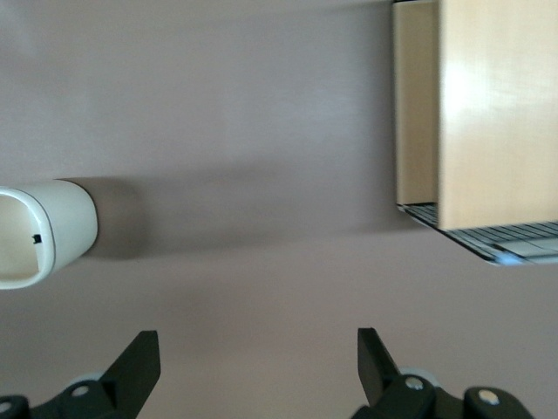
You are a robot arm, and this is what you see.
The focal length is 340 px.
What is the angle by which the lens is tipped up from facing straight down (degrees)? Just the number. 13
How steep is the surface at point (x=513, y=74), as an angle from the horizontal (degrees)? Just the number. 1
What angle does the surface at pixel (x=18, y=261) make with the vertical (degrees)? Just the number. 59
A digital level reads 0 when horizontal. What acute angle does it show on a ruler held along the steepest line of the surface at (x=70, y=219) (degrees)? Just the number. 85
